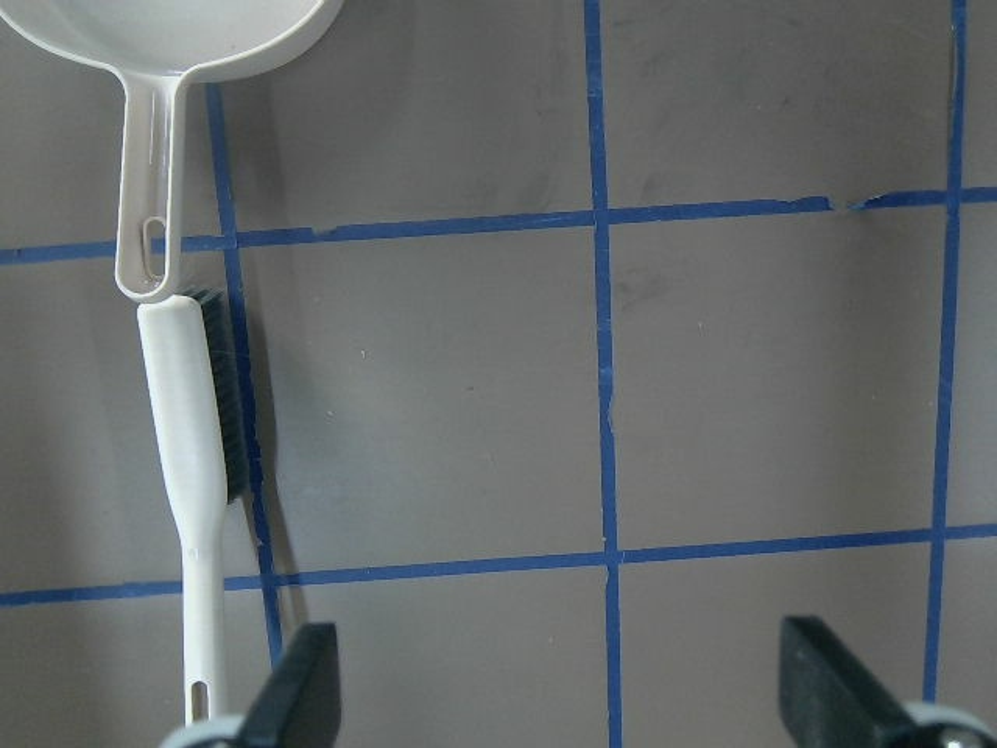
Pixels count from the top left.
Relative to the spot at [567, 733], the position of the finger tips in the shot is higher.
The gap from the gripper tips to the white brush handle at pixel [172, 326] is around 34.5 cm.
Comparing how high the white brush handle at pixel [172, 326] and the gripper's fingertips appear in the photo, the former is higher.
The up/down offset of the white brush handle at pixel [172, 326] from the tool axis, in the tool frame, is 6.1 cm up.
